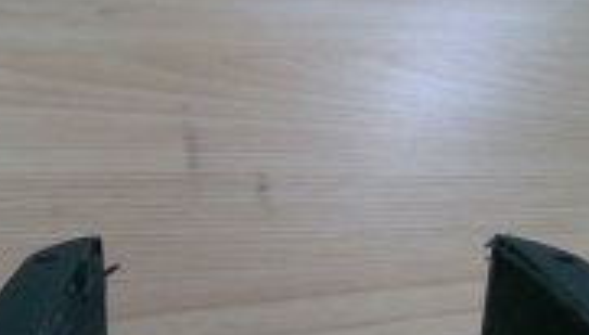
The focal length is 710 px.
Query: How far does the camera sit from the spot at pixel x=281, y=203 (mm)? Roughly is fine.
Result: That's 221 mm.
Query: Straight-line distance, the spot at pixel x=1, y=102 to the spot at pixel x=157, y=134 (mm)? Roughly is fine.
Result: Roughly 52 mm.
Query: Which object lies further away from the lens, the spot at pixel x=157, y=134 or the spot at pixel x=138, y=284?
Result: The spot at pixel x=157, y=134, it's more distant.
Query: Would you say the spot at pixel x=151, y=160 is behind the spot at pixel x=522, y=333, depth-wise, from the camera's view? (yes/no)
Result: Yes.
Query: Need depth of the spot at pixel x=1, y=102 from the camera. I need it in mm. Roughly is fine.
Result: It's about 225 mm away.
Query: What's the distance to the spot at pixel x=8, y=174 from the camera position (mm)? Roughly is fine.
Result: It's 205 mm away.
